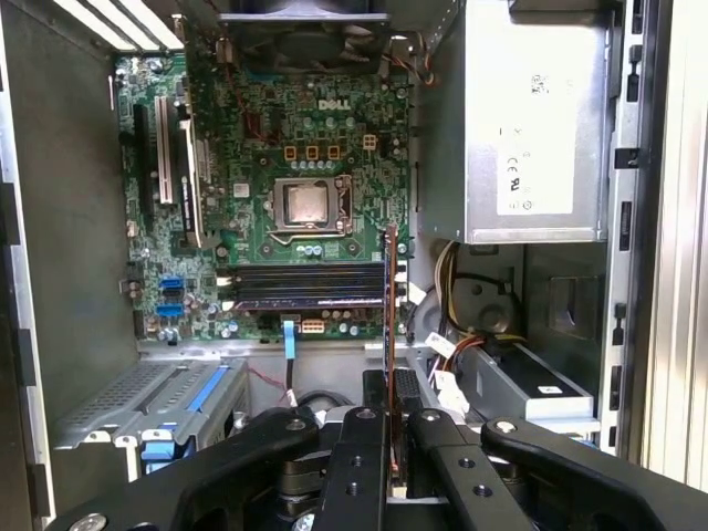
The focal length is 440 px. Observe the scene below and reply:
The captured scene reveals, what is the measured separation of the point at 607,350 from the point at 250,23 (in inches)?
10.53

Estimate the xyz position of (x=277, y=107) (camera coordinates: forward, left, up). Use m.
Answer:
(0.368, 0.066, 0.137)

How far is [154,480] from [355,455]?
42mm

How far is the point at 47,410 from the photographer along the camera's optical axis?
272 millimetres

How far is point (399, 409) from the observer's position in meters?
0.14

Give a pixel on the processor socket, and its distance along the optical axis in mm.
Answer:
(305, 205), 373 mm

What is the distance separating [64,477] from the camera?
25.3 cm

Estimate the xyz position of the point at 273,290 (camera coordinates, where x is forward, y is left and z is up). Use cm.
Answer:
(37.9, 7.0, -1.7)

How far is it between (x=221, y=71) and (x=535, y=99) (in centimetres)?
25.5

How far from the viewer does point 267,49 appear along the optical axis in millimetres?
266

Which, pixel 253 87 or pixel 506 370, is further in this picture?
pixel 253 87

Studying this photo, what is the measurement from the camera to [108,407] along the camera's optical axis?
0.976 feet

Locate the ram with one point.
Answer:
[388, 299]

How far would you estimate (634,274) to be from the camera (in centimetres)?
23.8

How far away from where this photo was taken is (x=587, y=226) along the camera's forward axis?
0.803 ft

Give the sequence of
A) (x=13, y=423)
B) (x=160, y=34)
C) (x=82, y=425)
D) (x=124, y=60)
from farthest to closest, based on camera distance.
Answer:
(x=124, y=60) > (x=160, y=34) > (x=82, y=425) > (x=13, y=423)

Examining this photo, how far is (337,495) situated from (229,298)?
306mm

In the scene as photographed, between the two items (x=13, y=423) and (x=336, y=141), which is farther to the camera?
(x=336, y=141)

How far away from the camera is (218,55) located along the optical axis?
13.37 inches
